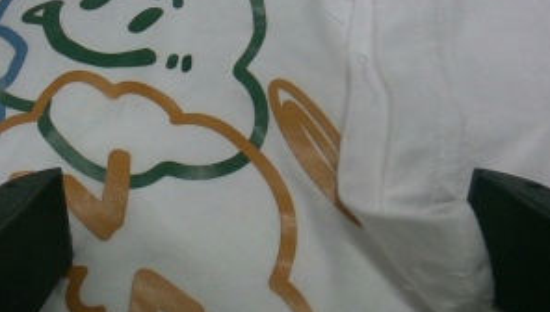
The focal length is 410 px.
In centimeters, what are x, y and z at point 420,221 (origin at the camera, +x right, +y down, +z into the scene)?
(2.8, 1.3, 8.2)

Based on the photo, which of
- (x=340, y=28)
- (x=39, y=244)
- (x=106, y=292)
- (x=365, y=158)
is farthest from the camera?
(x=340, y=28)

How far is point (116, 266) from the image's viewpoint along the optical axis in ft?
0.301

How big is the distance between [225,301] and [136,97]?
6.2cm

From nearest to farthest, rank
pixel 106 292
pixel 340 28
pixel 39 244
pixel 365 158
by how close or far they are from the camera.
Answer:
pixel 39 244
pixel 106 292
pixel 365 158
pixel 340 28

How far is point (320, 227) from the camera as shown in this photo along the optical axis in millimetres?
102

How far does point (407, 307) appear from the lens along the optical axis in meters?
0.095

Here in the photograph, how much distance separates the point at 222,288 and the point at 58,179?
1.71 inches

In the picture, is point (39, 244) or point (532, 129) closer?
point (39, 244)

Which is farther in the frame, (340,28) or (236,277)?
(340,28)

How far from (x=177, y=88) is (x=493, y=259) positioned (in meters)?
0.087

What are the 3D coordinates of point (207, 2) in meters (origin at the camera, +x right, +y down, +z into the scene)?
(-0.023, -0.051, 0.133)

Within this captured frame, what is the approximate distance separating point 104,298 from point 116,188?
27mm

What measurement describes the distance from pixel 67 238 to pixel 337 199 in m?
0.066

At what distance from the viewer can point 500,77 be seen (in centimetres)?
12.9

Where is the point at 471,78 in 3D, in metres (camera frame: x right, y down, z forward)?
(0.058, -0.023, 0.128)

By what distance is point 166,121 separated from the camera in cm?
11.1

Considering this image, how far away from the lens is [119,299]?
0.290 feet

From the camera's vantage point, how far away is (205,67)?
12.0 cm

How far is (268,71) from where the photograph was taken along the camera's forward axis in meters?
0.122

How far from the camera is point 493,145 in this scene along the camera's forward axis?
0.117 m

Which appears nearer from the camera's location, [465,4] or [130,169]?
[130,169]

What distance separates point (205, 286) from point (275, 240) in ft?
0.066
